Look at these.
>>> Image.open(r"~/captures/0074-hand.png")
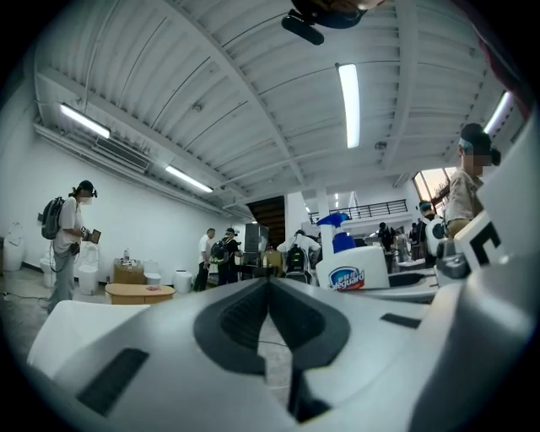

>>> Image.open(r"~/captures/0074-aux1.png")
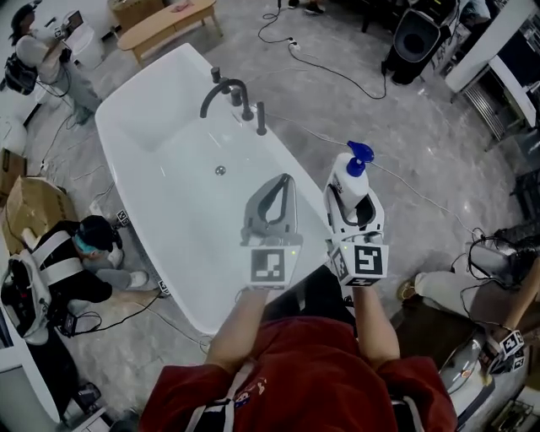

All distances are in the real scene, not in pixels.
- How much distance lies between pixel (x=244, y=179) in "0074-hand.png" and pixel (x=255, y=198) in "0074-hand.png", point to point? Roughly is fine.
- 64cm
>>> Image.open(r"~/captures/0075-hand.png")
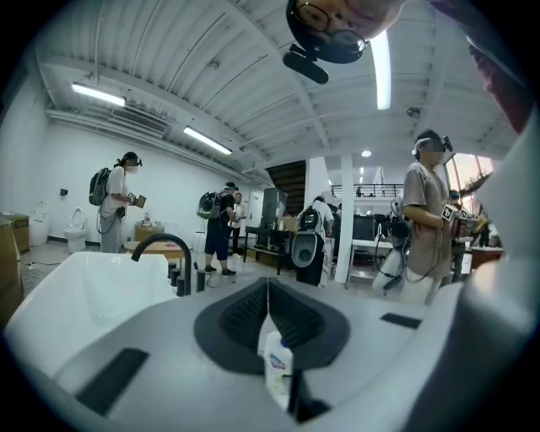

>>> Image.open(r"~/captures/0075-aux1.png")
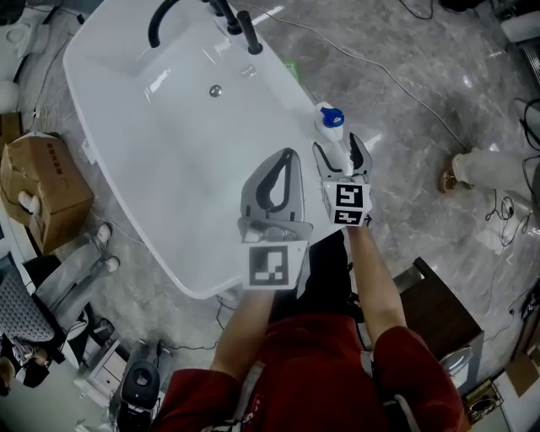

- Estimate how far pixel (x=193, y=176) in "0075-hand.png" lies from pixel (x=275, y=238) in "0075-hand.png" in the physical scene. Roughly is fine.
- 281cm
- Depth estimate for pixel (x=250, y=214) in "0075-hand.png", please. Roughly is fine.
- 496cm
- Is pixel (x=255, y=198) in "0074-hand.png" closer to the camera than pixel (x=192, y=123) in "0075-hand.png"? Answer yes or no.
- No
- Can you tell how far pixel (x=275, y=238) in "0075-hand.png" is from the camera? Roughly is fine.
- 291cm
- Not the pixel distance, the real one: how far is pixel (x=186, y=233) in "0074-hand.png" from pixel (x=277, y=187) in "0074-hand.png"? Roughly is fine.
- 288cm
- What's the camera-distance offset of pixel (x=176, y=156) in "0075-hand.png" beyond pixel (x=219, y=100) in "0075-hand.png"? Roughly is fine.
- 109cm
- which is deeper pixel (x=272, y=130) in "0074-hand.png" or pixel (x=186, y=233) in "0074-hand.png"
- Pixel (x=186, y=233) in "0074-hand.png"
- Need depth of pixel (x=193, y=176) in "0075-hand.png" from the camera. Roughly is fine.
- 320cm
